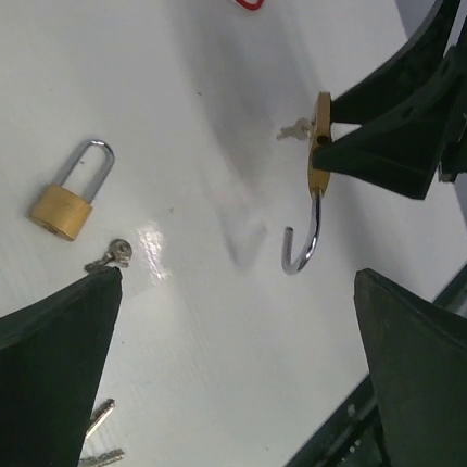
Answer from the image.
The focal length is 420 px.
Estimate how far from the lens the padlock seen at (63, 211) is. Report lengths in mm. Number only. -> 263
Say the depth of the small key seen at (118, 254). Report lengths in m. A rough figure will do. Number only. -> 0.29
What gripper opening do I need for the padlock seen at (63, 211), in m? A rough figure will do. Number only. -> 0.03
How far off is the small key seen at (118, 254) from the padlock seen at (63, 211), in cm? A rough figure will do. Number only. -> 5
